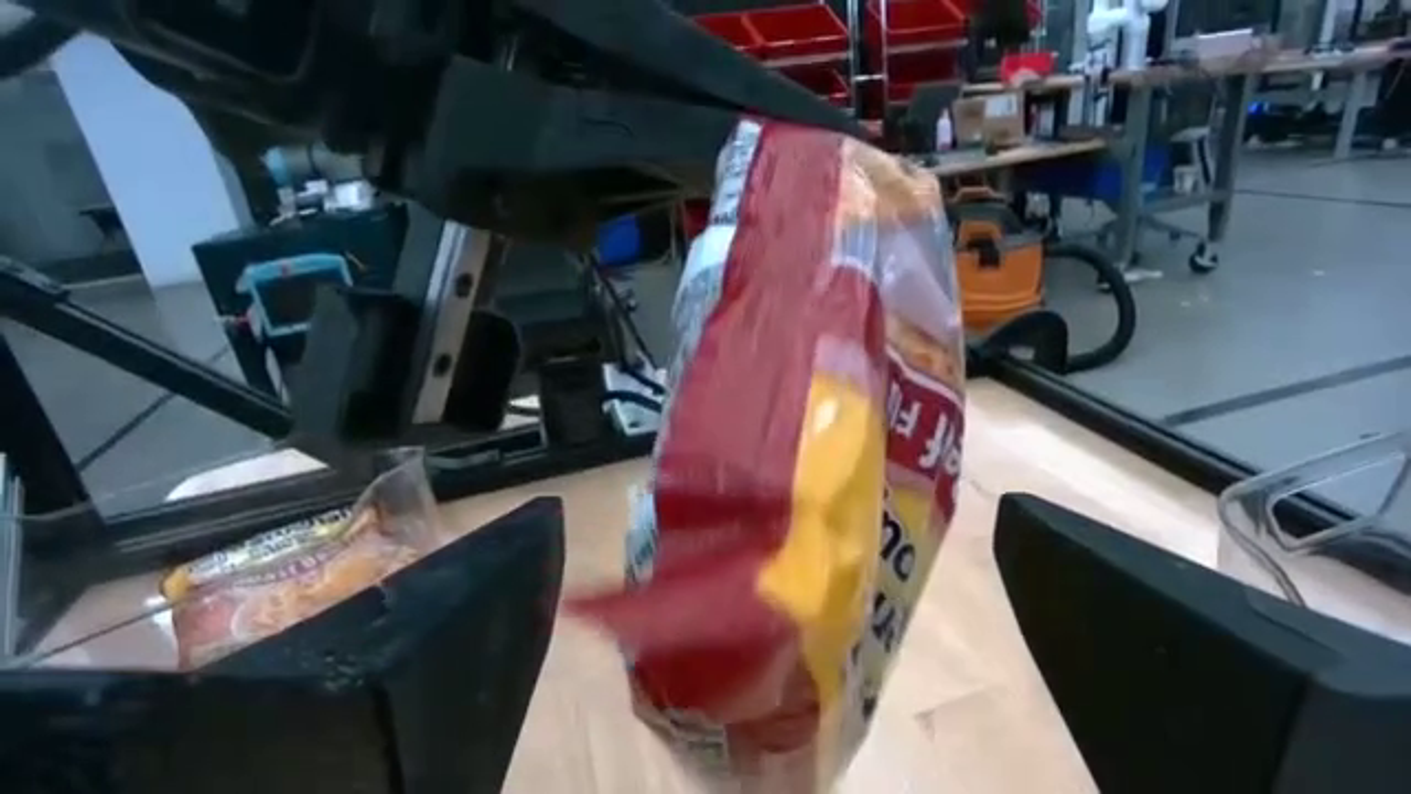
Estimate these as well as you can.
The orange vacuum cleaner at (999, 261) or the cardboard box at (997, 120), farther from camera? cardboard box
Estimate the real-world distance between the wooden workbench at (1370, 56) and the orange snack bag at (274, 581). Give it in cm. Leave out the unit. 558.4
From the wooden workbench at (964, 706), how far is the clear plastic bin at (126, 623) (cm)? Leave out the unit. 49.5
